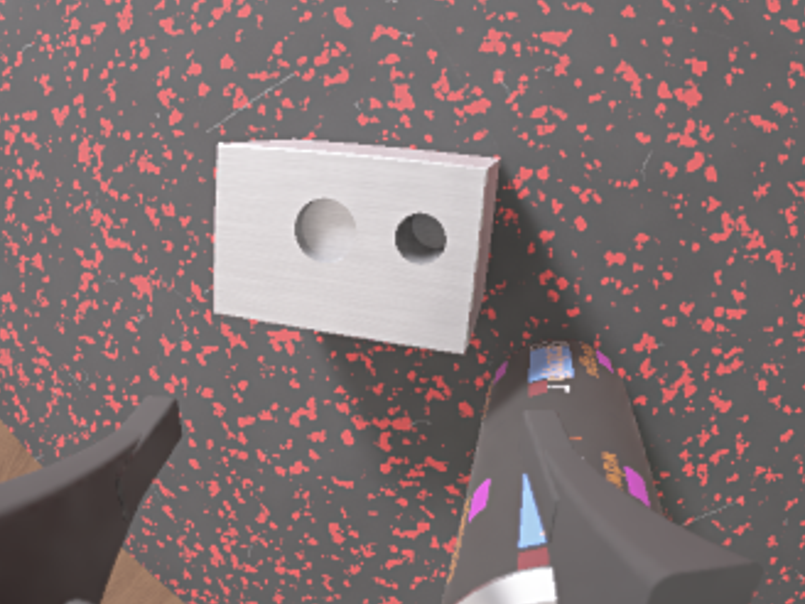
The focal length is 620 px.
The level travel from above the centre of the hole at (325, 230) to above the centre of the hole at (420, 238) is 0.026 m.
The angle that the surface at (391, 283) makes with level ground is 0°.
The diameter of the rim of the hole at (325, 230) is 0.018 m.
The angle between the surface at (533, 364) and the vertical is 0°.
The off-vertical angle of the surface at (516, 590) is 44°.
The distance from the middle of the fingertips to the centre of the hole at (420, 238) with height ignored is 0.026 m.
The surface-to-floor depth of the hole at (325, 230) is 0.006 m.
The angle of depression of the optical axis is 70°.
